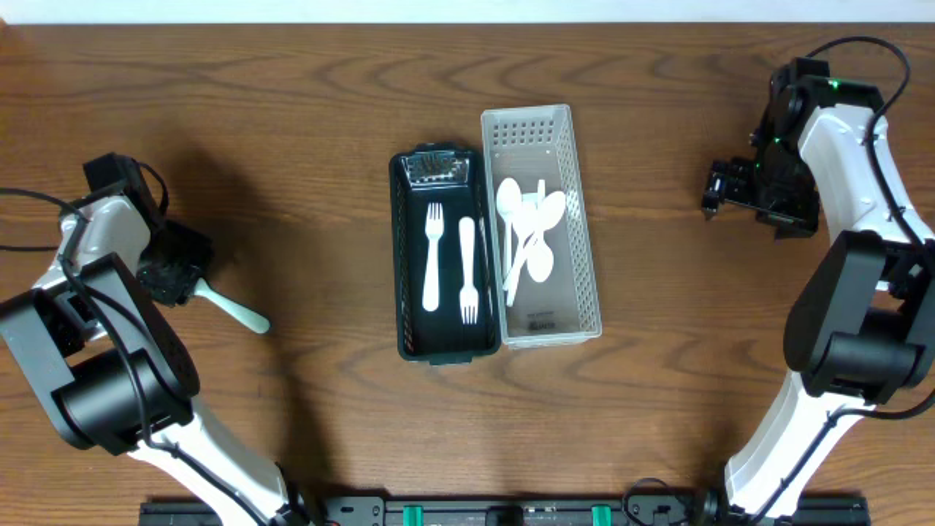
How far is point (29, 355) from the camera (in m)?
0.479
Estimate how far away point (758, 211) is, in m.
0.796
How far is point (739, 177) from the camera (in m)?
0.812
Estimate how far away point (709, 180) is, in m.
0.836
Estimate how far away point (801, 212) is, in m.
0.789
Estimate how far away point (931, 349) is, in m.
0.504
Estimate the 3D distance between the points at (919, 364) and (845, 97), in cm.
26.2
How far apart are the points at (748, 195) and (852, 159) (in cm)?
23.2
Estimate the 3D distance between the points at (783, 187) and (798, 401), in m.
0.289
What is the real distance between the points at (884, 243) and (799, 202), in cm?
31.1
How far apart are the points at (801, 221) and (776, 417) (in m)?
0.279
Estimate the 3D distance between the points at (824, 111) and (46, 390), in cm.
68.7
